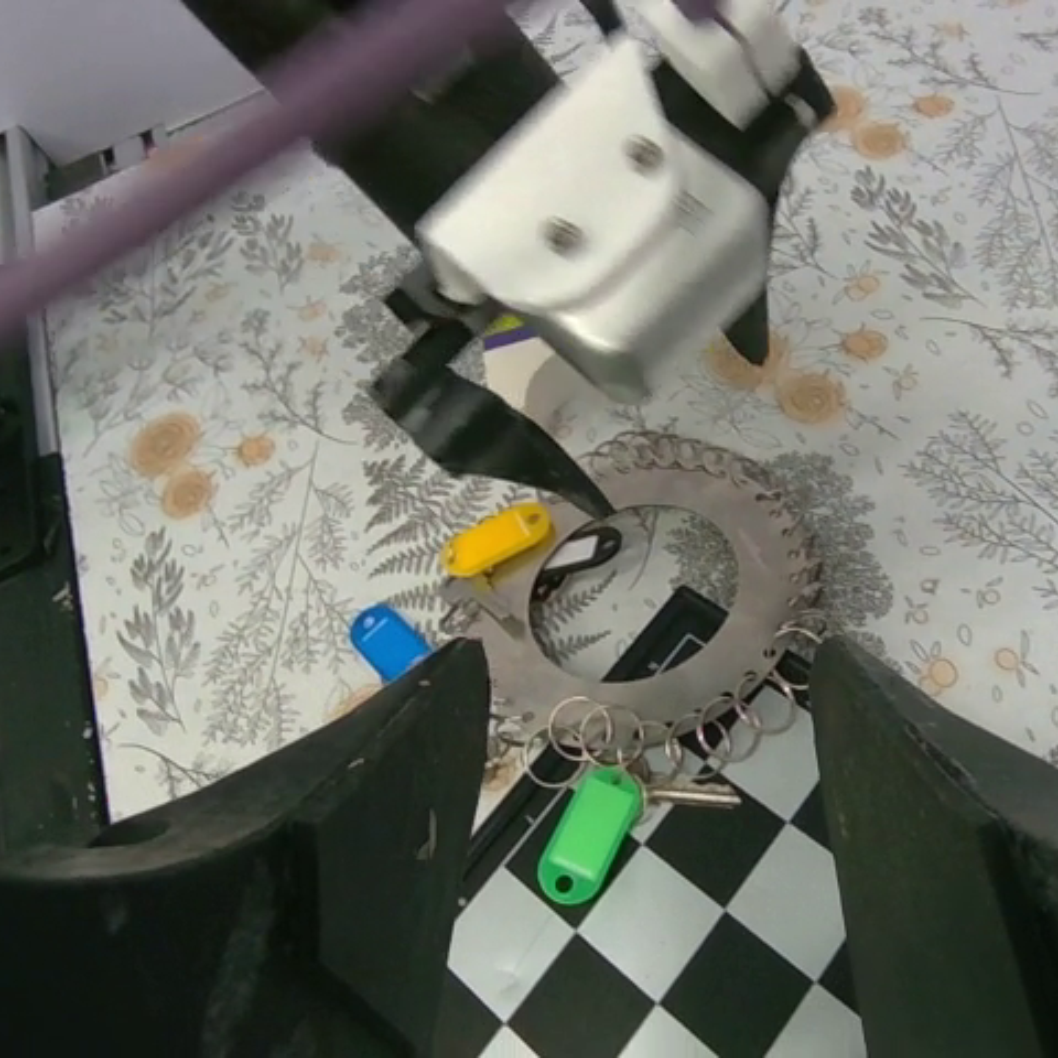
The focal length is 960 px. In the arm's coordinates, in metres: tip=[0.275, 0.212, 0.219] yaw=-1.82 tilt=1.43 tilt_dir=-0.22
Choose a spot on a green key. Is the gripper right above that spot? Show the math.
Green key: at (607, 799)
Going straight down, the gripper lands at: (757, 903)
Offset right in the image ~ -0.049 m
Offset up in the image ~ 0.034 m
Image right, in the arm's axes = (cos(yaw), sin(yaw)) = (cos(-1.82), sin(-1.82)) = (-0.247, -0.969)
Image up, in the arm's axes = (-sin(yaw), cos(yaw)) = (0.969, -0.247)
Move = offset right * image right + offset up * image up = -0.049 * (-0.247, -0.969) + 0.034 * (0.969, -0.247) = (0.045, 0.039) m
New position = tip + move = (0.275, 0.212) + (0.045, 0.039) = (0.320, 0.251) m
Distance to move = sqrt(0.045**2 + 0.039**2) = 0.060 m
Lined up (within 0.02 m)? 0.060 >= 0.02, so no
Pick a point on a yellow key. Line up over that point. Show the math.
Yellow key: at (510, 530)
Going straight down, the gripper lands at: (757, 903)
Offset right in the image ~ -0.096 m
Offset up in the image ~ 0.154 m
Image right, in the arm's axes = (cos(yaw), sin(yaw)) = (cos(-1.82), sin(-1.82)) = (-0.247, -0.969)
Image up, in the arm's axes = (-sin(yaw), cos(yaw)) = (0.969, -0.247)
Move = offset right * image right + offset up * image up = -0.096 * (-0.247, -0.969) + 0.154 * (0.969, -0.247) = (0.173, 0.055) m
New position = tip + move = (0.275, 0.212) + (0.173, 0.055) = (0.448, 0.267) m
Distance to move = sqrt(0.173**2 + 0.055**2) = 0.182 m
Lined up to begin with (within 0.02 m)? 0.182 >= 0.02, so no
